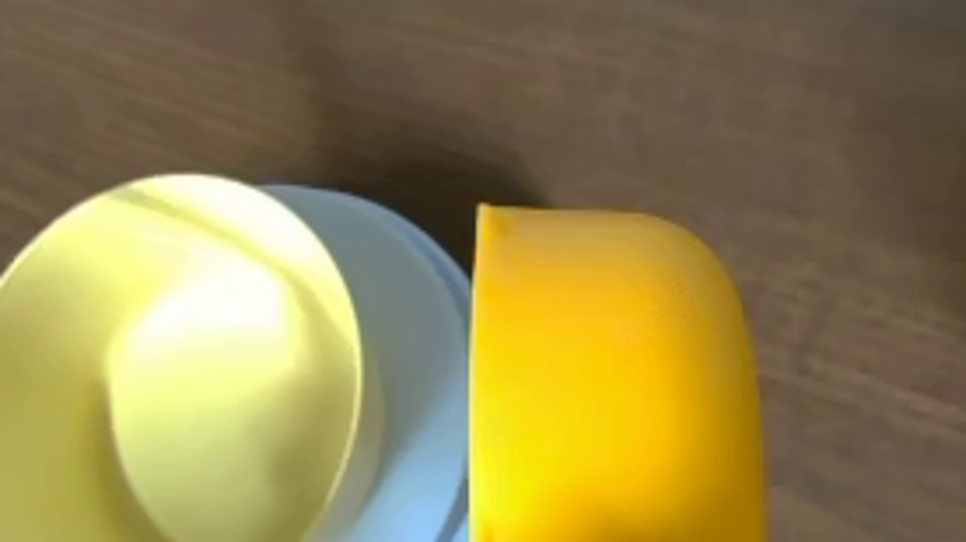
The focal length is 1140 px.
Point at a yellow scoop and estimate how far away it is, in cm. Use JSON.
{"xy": [614, 379], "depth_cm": 11.5}
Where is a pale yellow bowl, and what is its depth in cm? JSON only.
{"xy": [162, 403], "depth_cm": 33.2}
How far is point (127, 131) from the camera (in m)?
0.418
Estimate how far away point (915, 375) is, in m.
0.315
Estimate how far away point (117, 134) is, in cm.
41.9
